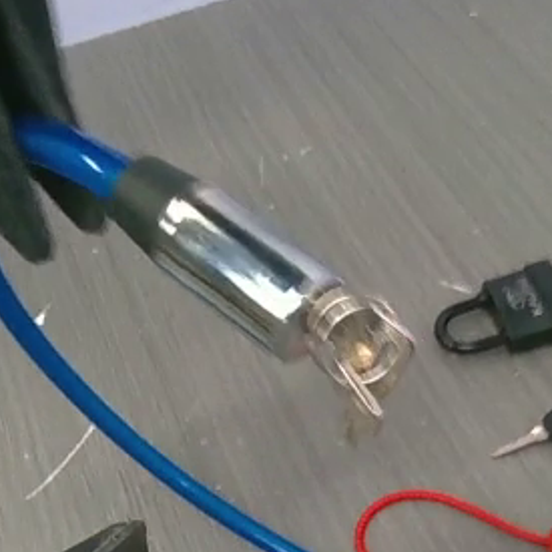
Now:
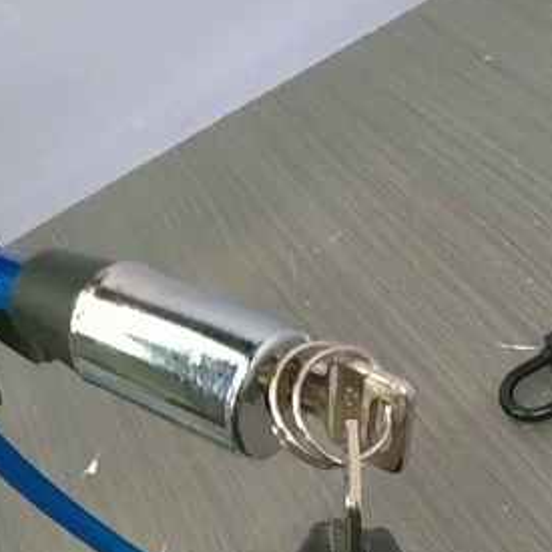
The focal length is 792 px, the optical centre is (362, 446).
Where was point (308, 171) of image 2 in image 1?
[287, 80]
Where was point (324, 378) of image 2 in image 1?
moved
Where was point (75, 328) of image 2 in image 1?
moved
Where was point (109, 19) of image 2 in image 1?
out of view
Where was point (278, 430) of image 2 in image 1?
moved
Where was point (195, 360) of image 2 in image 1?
moved
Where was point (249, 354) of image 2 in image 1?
moved
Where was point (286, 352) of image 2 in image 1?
moved
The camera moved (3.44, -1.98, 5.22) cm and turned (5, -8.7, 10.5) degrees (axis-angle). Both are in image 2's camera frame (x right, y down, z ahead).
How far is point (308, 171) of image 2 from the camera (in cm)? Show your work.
Match in image 1: (287, 80)
Lens distortion: small
Without the rotation = (287, 80) rotated by (-5, 8.7, -10.5) degrees = (351, 171)
Disparity in x = 351 - 308 = 43 px
Pixels from centre = 351 - 362 = -11 px
Depth = (focal length * move right - pixels from centre * move ahead) / disparity = (792 * 3.44 - (-11) * 5.22) / 43 = (2724.48 - (-57.42)) / 43 = 2781.9 / 43 = 64.7 cm
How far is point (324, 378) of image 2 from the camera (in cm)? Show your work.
Match in image 1: it moved, so can't triangulate
Estimated depth: about 12.8 cm
